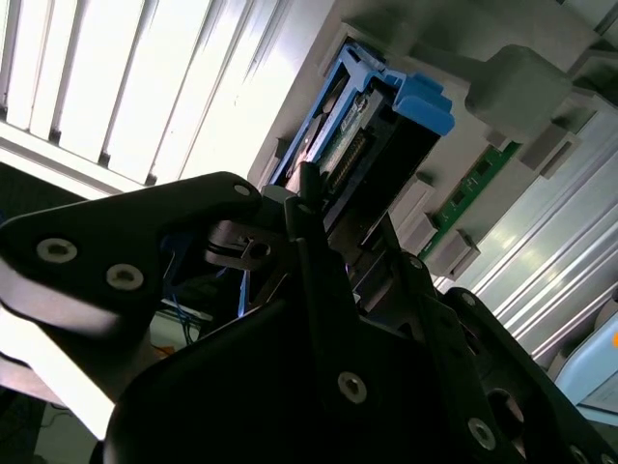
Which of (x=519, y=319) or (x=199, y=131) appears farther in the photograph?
(x=519, y=319)

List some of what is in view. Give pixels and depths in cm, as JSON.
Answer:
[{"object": "disk", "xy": [371, 126], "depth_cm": 13.0}]

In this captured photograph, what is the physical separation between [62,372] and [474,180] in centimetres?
29.4

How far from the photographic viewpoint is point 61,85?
0.283m

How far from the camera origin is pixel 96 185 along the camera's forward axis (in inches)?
12.74

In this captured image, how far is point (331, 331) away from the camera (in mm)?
76

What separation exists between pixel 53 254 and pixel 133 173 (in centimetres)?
27.5

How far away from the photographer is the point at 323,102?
21.6 cm

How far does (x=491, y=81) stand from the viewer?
14.6 centimetres

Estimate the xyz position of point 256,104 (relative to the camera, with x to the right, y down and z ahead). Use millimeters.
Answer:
(-39, -95, 289)

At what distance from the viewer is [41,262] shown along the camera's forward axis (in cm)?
6.5

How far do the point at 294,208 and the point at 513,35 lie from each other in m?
0.239

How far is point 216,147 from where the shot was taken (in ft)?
1.004

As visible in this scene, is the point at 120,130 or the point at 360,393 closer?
the point at 360,393

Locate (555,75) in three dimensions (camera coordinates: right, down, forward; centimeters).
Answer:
(9.2, -5.7, 14.1)

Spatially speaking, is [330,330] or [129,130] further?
[129,130]

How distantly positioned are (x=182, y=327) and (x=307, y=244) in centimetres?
133.2

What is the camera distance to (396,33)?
0.846 feet
